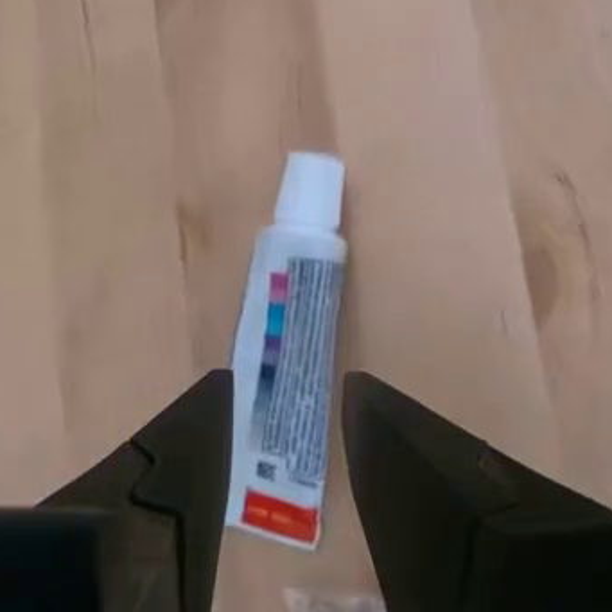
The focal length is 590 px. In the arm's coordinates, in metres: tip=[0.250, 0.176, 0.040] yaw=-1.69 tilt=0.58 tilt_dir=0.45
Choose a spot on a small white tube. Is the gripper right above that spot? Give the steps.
Small white tube: pixel (288, 350)
Where the gripper would land: (345, 385)
Gap right in the image ≈ -0.012 m
Gap up in the image ≈ 0.009 m
Image right, in the arm's axes = (cos(yaw), sin(yaw)) = (cos(-1.69), sin(-1.69)) = (-0.119, -0.993)
Image up, in the arm's axes = (-sin(yaw), cos(yaw)) = (0.993, -0.119)
Move = gap right * image right + gap up * image up = -0.012 * (-0.119, -0.993) + 0.009 * (0.993, -0.119) = (0.010, 0.011) m
Target = tip + move = (0.250, 0.176) + (0.010, 0.011) = (0.260, 0.187) m
Distance to move = sqrt(0.010^2 + 0.011^2) = 0.015 m
Lined up (within 0.02 m)? 0.015 < 0.02, so yes
